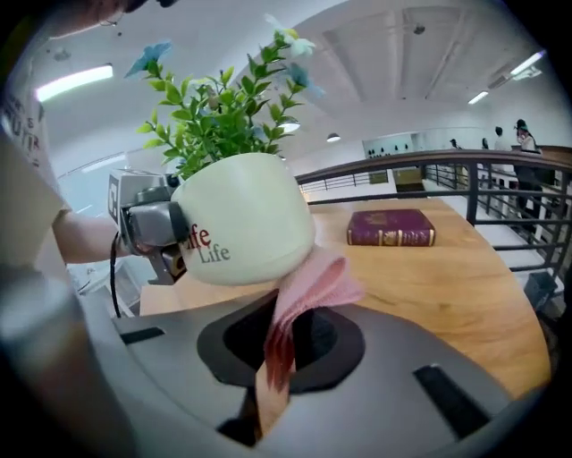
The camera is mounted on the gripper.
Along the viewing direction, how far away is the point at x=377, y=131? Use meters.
~3.900 m
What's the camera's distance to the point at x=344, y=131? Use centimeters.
~428.8 cm
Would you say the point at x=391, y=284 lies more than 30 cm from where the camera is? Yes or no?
no
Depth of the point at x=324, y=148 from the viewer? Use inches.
~194.8 in
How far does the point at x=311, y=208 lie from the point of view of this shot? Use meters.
~0.815 m
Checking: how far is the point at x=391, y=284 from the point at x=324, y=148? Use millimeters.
~5900 mm
